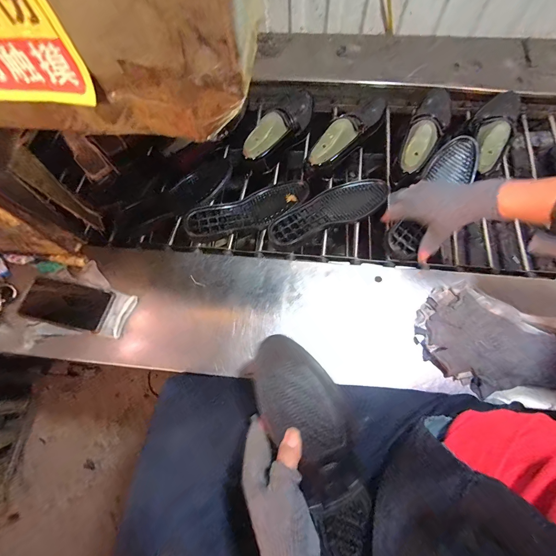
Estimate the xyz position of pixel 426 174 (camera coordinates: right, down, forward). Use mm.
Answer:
(311, -218, 606)

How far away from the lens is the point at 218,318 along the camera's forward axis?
530 mm

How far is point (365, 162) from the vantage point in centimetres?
93.8

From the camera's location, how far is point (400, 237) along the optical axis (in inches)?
22.45

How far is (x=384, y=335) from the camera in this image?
1.670 feet

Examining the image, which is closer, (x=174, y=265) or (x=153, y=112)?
(x=153, y=112)

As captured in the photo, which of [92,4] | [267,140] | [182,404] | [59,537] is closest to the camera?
[92,4]

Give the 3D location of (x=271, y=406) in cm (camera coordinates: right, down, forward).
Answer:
(-0.8, 15.7, 36.2)

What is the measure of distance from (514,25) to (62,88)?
1.078 m

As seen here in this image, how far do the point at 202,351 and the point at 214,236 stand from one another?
0.784 feet

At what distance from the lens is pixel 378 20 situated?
77.2cm

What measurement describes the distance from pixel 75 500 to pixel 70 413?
292 millimetres

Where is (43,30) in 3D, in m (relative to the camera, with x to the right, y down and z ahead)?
(-0.160, -0.169, 0.199)

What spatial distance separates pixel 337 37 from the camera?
782 millimetres

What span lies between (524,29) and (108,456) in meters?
1.856

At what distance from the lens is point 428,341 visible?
0.476 metres

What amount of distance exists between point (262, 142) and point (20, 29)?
0.461 meters

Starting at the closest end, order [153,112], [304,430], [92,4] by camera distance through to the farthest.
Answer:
1. [92,4]
2. [153,112]
3. [304,430]

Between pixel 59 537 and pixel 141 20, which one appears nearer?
pixel 141 20

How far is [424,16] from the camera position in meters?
0.764

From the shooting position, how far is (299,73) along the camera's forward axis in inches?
32.72

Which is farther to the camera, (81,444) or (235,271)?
(81,444)

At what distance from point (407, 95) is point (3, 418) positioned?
1.538 meters
